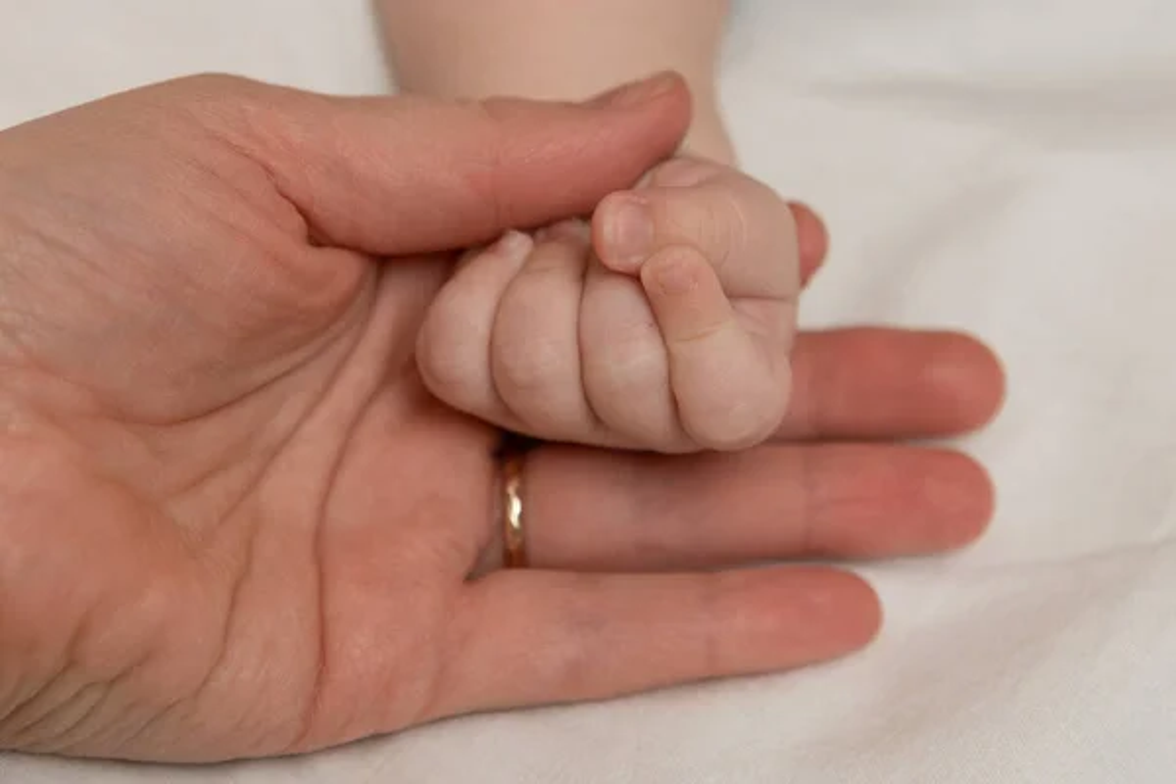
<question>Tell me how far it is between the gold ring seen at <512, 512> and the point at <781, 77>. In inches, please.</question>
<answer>They're about 4.2 inches apart.</answer>
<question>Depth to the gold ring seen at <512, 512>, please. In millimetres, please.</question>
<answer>I'd estimate 331 millimetres.</answer>
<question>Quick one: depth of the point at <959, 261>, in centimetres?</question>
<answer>35.9 centimetres, roughly.</answer>
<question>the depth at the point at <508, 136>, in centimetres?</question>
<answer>Its depth is about 31.2 centimetres.</answer>
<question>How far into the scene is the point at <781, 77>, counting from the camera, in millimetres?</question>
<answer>Maybe 387 millimetres.</answer>
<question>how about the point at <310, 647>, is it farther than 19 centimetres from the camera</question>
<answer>yep</answer>
